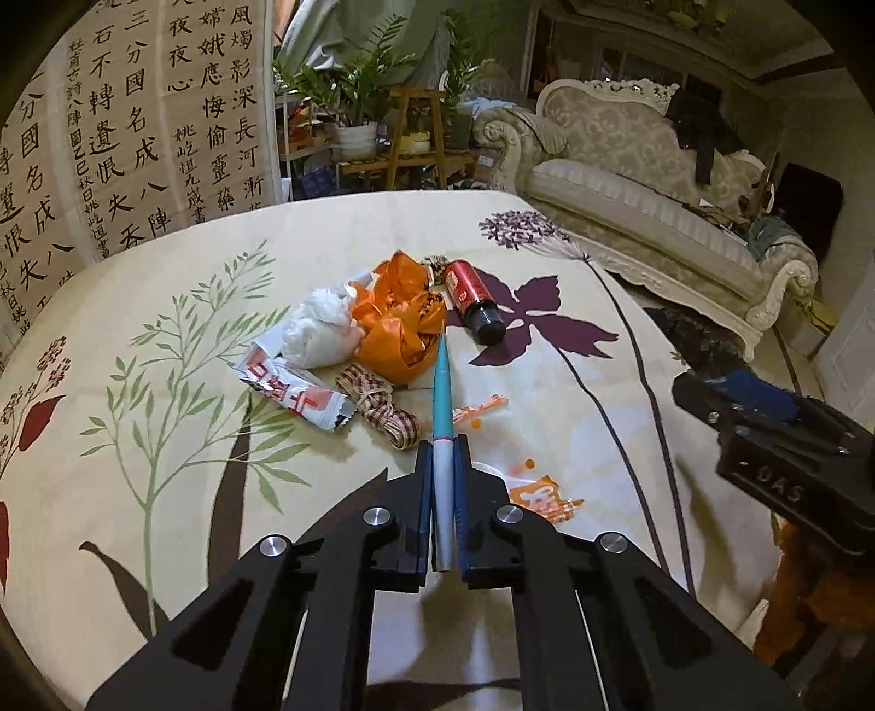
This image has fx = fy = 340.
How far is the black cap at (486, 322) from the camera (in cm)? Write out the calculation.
Real size ≈ 2.7 cm
Edge pixels: (477, 304), (497, 343)
Size in the image = √((497 − 477)² + (343 − 304)²) = 44 px
Distance = focal length × real size ÷ size in the image = 340 × 2.7 ÷ 44 = 20.9 cm
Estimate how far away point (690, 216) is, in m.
1.100
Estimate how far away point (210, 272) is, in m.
0.252
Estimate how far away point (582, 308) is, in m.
0.242
